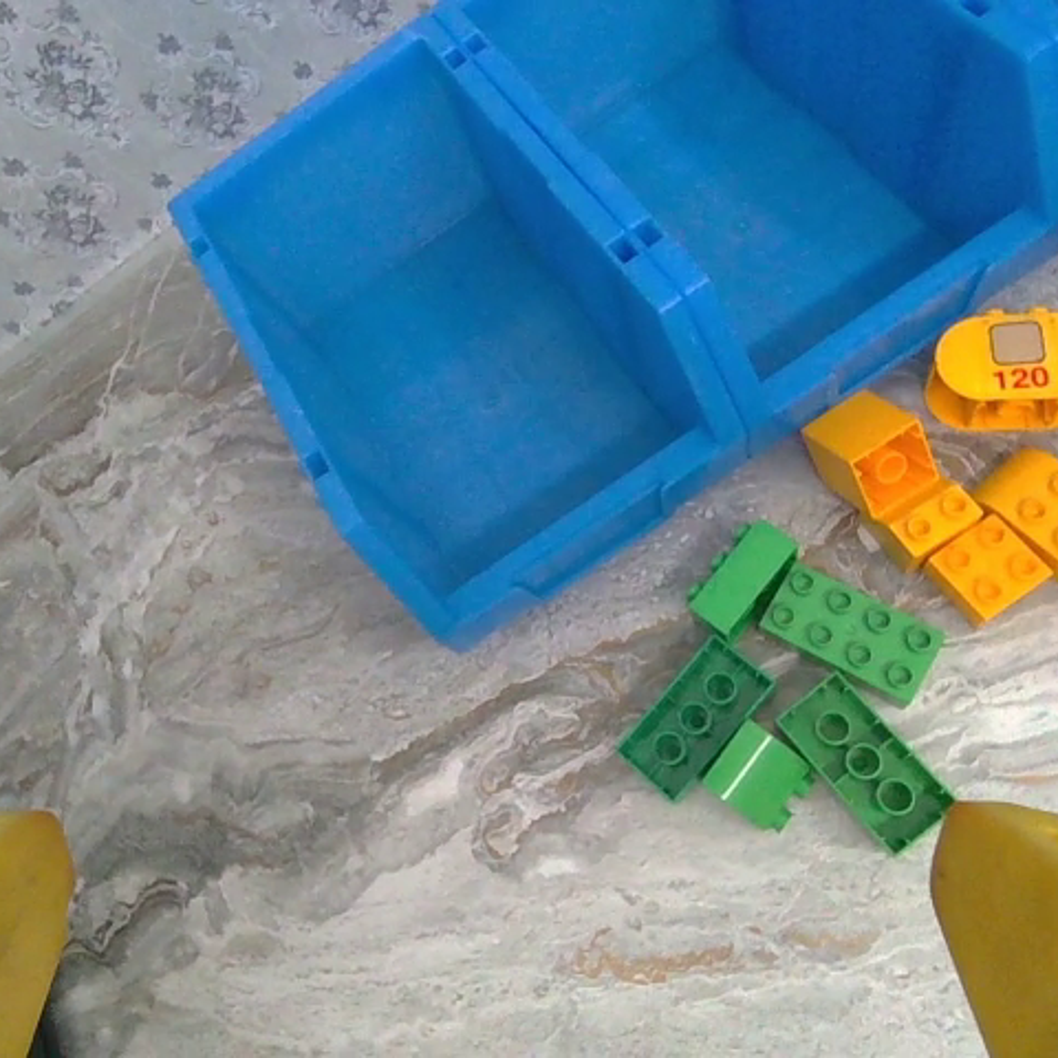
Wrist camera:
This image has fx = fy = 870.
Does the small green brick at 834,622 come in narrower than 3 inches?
Yes
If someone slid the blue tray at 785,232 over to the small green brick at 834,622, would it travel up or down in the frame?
Down
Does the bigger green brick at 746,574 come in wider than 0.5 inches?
Yes
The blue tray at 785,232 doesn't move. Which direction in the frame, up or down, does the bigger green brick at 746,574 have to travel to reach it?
Up
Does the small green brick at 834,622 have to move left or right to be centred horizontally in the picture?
Left
